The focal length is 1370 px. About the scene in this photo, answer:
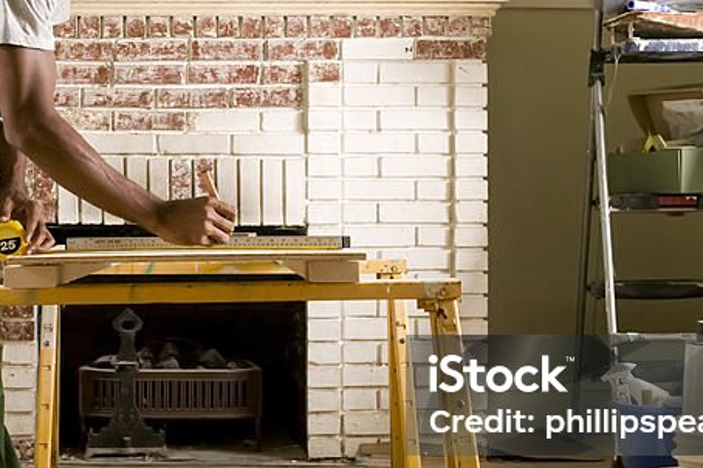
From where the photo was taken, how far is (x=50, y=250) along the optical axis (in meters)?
2.45

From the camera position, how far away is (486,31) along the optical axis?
15.2ft

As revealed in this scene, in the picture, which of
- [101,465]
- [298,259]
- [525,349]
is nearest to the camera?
[298,259]

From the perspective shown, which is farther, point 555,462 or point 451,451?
point 555,462

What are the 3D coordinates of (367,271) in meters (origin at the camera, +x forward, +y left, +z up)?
(3.00, -0.03, -0.08)

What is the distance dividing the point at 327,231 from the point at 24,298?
8.45 feet

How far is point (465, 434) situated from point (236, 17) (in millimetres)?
2552

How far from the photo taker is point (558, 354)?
5.15 metres

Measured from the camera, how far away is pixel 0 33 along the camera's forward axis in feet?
7.03

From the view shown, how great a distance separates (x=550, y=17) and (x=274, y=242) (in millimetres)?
3109

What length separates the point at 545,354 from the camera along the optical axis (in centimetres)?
521

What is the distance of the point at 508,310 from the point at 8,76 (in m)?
3.37

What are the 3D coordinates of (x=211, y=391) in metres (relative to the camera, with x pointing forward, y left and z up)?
(4.53, 0.46, -0.52)

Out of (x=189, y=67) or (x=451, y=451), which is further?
(x=189, y=67)

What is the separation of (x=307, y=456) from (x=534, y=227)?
1337 mm

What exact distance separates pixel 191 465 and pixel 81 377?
48cm

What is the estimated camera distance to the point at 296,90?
15.2 feet

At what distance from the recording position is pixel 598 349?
195 inches

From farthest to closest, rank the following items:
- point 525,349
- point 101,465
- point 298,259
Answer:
1. point 525,349
2. point 101,465
3. point 298,259

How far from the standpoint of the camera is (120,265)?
6.91ft

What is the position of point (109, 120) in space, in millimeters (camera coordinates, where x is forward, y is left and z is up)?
(4550, 811, 381)

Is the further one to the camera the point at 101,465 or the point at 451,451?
the point at 101,465

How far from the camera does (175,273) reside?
213 centimetres
